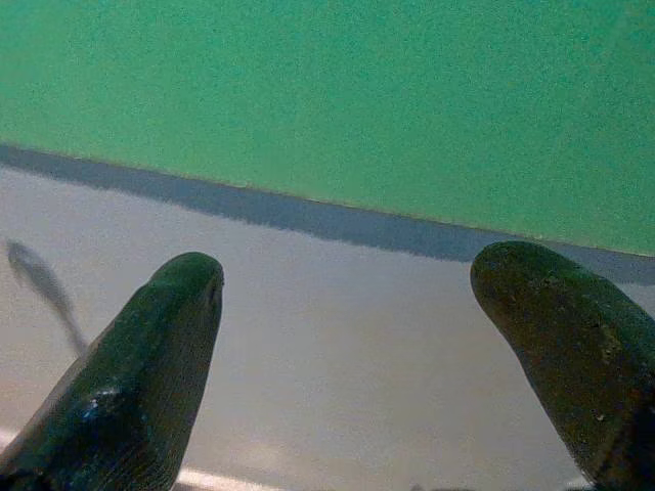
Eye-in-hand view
The spot at pixel (139,70) appears at a camera distance of 18.1 cm.
Between the spot at pixel (272,129) and the spot at pixel (361,339), the distance is 16.8 cm.
The range from the camera to the spot at pixel (538,61) is 15.5 cm.
